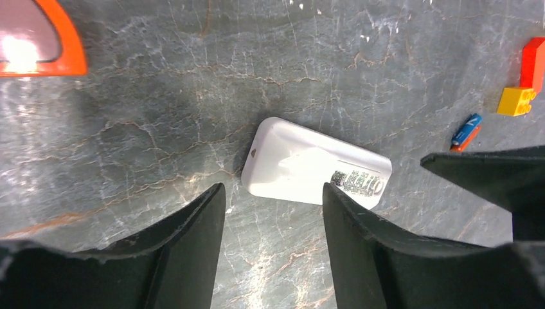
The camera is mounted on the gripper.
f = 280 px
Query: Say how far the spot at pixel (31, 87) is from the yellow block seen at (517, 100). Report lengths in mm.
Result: That's roughly 440 mm.
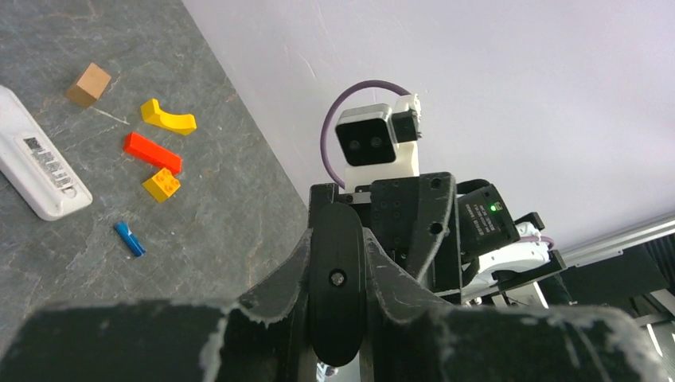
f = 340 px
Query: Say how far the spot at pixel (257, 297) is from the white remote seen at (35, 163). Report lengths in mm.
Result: That's roughly 348 mm.
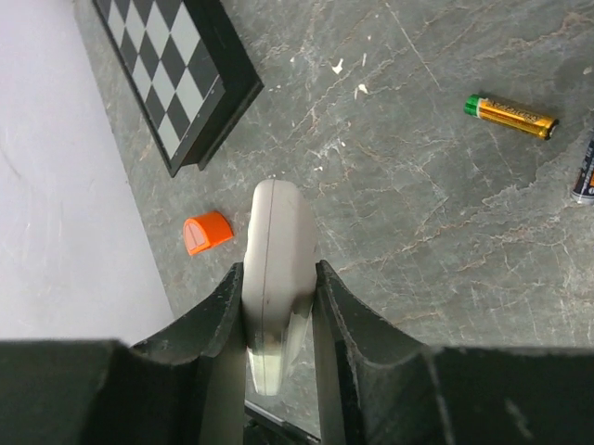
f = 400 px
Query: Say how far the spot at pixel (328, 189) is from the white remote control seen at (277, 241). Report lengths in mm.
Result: That's roughly 200 mm.
